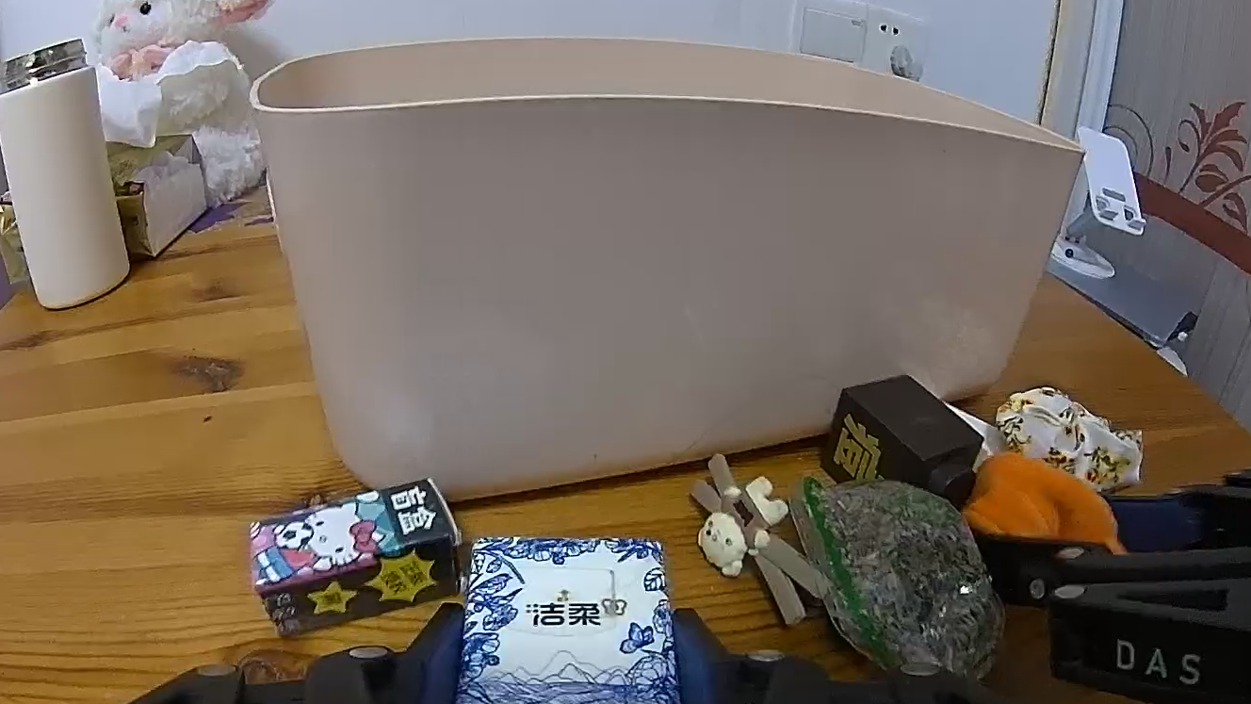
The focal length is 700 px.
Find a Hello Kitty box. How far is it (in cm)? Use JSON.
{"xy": [372, 552], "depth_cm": 16.0}
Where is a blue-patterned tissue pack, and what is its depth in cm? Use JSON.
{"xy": [566, 701], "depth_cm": 12.7}
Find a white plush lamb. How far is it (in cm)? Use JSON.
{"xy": [169, 75], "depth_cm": 38.0}
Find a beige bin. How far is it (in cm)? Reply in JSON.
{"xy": [560, 258], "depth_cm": 15.5}
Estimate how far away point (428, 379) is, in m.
0.169
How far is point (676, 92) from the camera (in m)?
0.327
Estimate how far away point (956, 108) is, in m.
0.266
